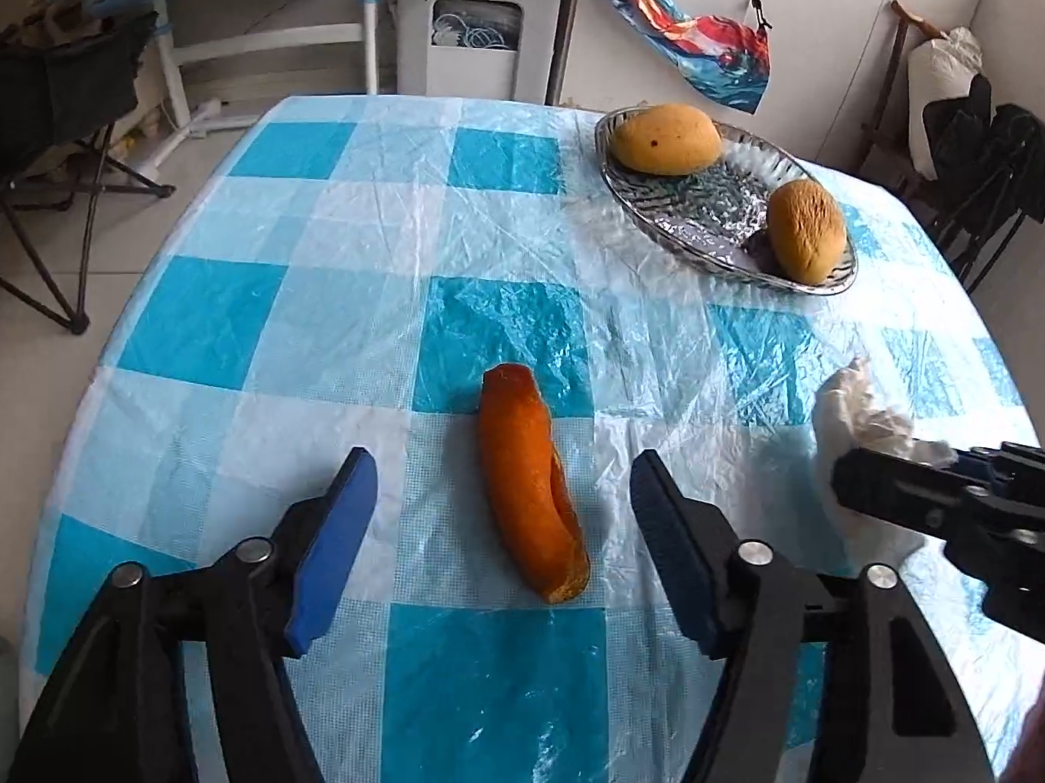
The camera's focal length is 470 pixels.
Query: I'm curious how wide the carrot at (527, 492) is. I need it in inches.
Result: 0.8 inches
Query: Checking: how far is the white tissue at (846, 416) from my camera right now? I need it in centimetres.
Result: 10.9 centimetres
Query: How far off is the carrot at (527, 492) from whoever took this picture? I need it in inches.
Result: 4.3 inches
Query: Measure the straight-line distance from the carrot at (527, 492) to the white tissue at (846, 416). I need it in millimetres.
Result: 95 millimetres
